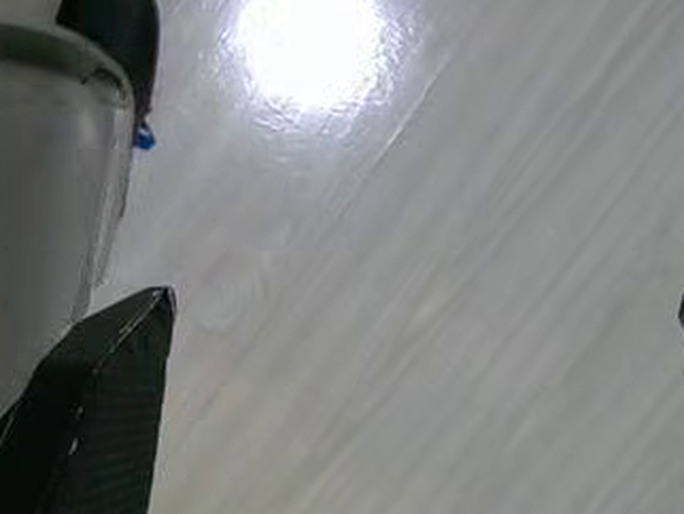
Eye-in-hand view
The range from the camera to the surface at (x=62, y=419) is 3.2 inches.
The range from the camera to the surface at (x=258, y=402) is 27.6 inches.
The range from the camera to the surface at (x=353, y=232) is 25.9 inches.
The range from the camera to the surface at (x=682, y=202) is 26.4 inches.
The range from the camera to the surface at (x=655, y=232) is 26.7 inches.
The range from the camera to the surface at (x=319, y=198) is 25.4 inches.
